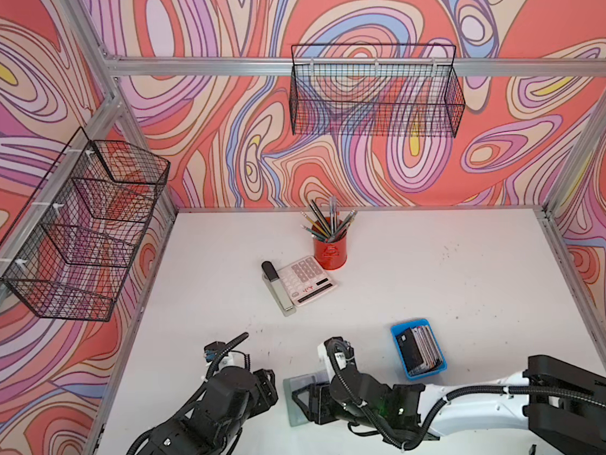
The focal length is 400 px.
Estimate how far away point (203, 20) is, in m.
0.869
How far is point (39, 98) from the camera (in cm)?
73.6
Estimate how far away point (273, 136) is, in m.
1.090
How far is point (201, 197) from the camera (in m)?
1.246
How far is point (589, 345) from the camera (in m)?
0.961
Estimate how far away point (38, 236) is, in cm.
68.2
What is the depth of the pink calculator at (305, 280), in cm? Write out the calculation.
Physical span: about 11.7 cm
Edge pixels: (285, 290), (325, 270)
Apparent span = sqrt((325 - 285)^2 + (290 - 270)^2) = 45 px
Distance = focal length * physical span / apparent span = 400 * 11.7 / 45 = 104.0 cm
